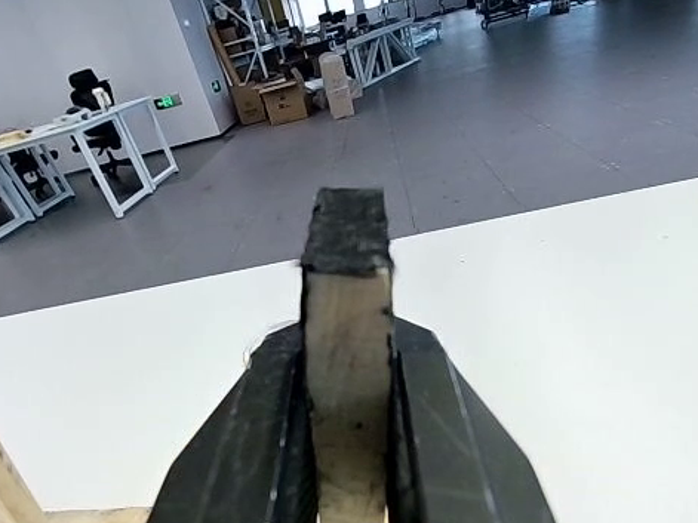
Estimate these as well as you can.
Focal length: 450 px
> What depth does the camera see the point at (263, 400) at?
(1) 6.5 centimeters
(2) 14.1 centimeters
1
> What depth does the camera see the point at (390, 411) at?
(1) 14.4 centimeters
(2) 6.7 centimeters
2
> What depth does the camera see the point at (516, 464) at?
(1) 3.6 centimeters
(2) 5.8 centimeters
2
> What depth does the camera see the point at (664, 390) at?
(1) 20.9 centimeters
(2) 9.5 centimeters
1
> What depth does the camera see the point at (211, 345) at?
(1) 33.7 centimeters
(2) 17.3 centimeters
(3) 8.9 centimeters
1
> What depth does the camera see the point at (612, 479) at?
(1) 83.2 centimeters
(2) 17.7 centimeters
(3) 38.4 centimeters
2
